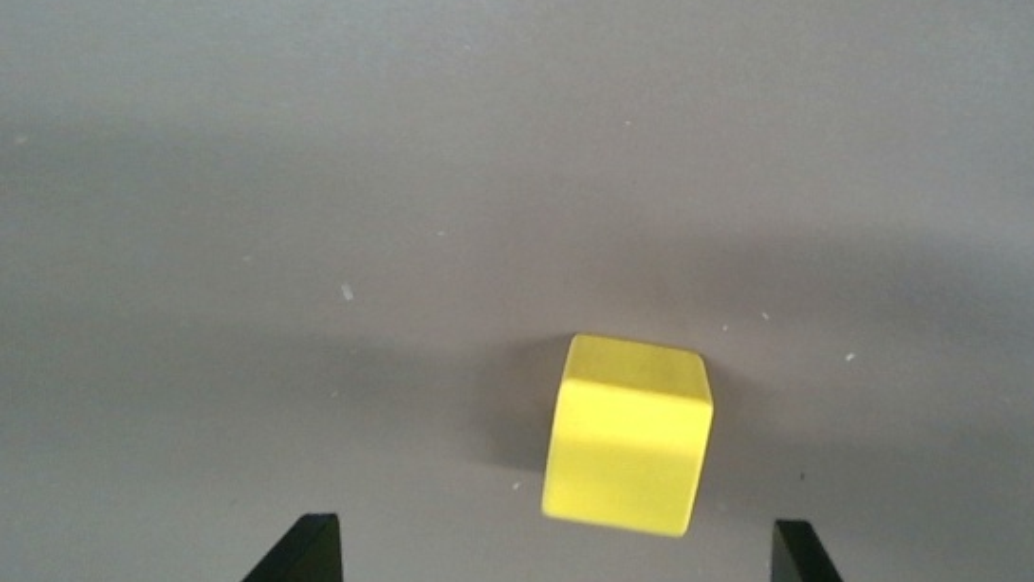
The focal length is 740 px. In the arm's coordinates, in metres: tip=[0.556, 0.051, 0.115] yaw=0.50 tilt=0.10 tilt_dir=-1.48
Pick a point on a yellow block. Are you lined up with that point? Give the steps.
Yellow block: at (634, 400)
Where the gripper would land: (584, 409)
Gap right in the image ≈ 0.016 m
Gap up in the image ≈ 0.003 m
Image right, in the arm's axes = (cos(yaw), sin(yaw)) = (cos(0.50), sin(0.50)) = (0.878, 0.479)
Image up, in the arm's axes = (-sin(yaw), cos(yaw)) = (-0.479, 0.878)
Move = gap right × image right + gap up × image up = 0.016 × (0.878, 0.479) + 0.003 × (-0.479, 0.878) = (0.013, 0.010) m
New position = tip + move = (0.556, 0.051) + (0.013, 0.010) = (0.569, 0.061) m
Distance to move = √(0.013² + 0.010²) = 0.016 m
Lined up (within 0.02 m)? 0.016 < 0.02, so yes
